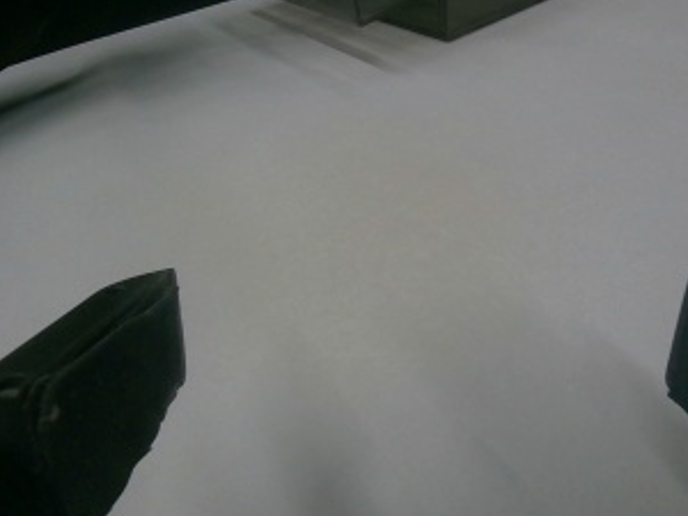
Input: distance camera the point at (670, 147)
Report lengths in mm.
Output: 222 mm from the camera.
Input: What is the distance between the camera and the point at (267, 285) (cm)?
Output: About 20.1 cm.
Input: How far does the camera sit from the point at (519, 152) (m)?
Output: Close to 0.239 m.
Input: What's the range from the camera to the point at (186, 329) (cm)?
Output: About 19.1 cm.
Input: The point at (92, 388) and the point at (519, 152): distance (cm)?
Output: It's about 22.1 cm.
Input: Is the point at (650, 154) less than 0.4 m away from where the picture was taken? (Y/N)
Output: Y
